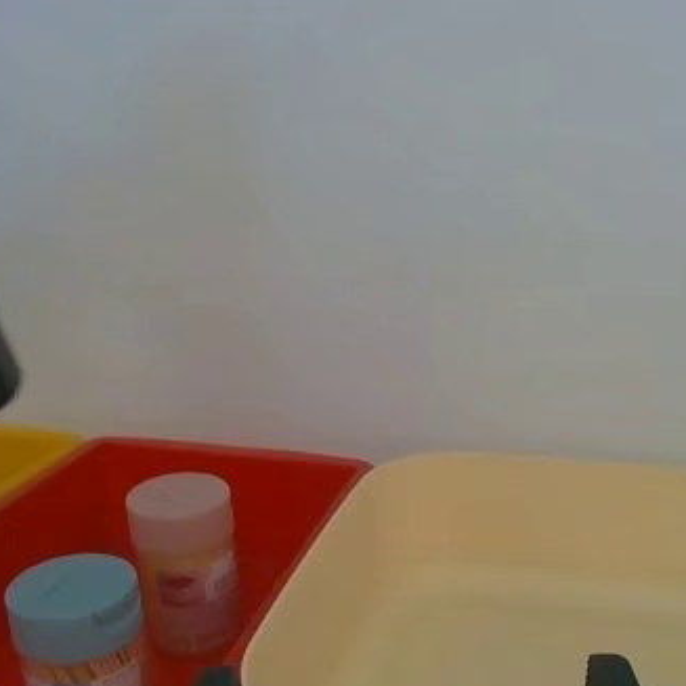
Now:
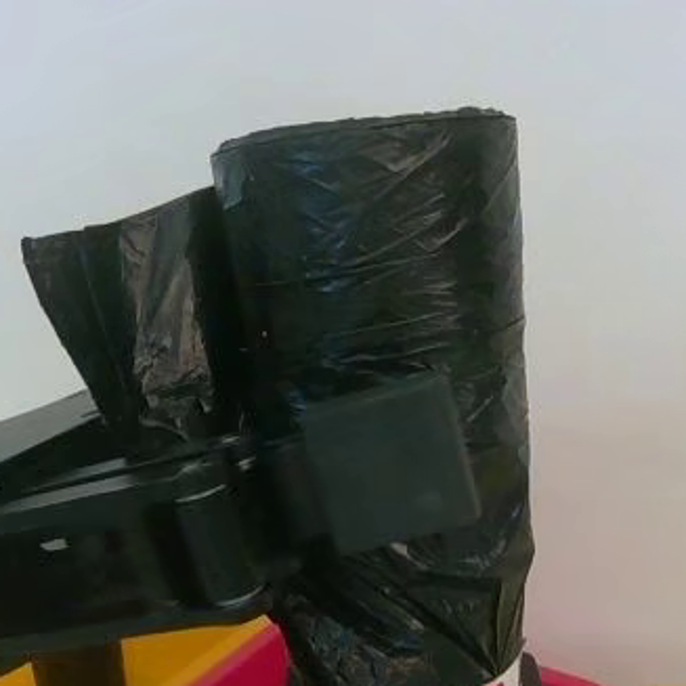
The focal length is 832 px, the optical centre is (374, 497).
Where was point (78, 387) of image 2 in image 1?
out of view
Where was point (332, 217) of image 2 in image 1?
out of view
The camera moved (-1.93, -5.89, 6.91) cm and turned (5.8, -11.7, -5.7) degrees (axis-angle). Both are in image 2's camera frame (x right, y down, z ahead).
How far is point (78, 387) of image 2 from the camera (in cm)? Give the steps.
Same point in image 1: out of view, so can't triangulate
Estimated depth ≈ 57.9 cm
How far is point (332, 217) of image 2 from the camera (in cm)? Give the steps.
Same point in image 1: out of view, so can't triangulate
Estimated depth ≈ 9.9 cm
